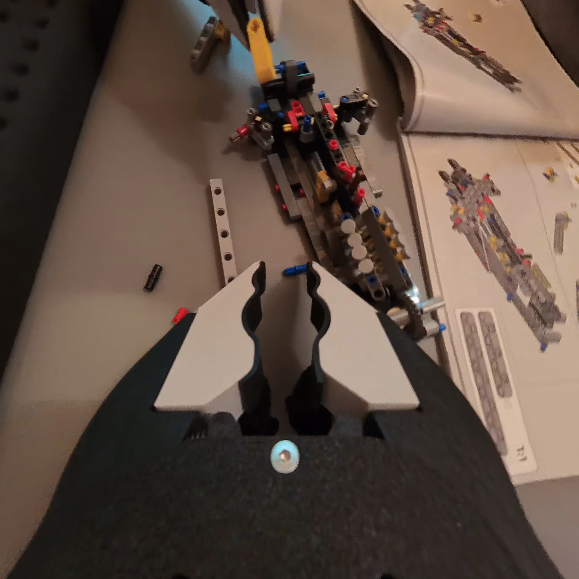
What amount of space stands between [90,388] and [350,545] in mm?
151

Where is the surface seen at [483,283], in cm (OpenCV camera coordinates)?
(14.2, -0.5, 17.8)

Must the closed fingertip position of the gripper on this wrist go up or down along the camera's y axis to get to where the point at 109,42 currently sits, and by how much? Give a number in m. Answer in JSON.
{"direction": "up", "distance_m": 0.182}

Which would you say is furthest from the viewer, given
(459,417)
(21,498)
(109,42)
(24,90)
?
(109,42)

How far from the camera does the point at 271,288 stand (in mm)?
160

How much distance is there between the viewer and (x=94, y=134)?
17.2cm

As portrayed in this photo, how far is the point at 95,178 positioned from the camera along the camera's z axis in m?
0.164

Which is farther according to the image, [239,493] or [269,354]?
[269,354]

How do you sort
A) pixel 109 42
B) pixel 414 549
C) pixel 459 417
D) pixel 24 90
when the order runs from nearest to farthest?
pixel 414 549, pixel 459 417, pixel 24 90, pixel 109 42

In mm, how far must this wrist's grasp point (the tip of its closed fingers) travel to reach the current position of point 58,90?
188

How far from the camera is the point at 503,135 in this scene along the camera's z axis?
0.216 m

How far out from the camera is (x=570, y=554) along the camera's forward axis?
141 millimetres

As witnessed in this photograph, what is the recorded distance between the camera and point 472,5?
0.268m

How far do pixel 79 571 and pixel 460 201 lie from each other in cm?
25.4

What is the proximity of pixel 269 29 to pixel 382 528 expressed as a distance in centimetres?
17.9

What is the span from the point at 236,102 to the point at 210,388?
0.221 m

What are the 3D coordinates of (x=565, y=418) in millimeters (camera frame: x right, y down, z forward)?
(182, 85, 160)

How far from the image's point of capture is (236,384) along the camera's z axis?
0.068m

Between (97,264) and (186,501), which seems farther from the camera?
(97,264)

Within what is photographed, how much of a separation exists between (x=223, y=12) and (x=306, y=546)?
0.191 metres

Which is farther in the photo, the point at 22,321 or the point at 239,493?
the point at 22,321

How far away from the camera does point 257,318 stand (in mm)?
107

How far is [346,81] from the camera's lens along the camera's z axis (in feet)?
0.711

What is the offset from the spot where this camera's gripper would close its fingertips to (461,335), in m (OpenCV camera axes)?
(0.118, 0.047, 0.013)

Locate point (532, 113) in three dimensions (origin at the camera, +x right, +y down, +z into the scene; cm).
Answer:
(20.7, -15.0, 20.7)

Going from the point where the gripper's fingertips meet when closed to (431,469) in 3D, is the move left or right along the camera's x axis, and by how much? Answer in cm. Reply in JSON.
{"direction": "right", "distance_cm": 2.9}

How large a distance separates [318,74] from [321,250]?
172 millimetres
